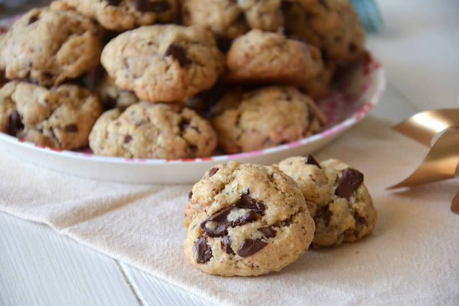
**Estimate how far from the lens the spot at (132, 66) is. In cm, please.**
42.7

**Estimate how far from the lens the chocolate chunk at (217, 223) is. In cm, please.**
33.9

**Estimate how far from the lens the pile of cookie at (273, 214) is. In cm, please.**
33.9

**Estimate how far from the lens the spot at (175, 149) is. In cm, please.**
42.1

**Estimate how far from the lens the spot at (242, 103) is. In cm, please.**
45.6

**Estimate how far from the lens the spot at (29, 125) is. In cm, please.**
43.9

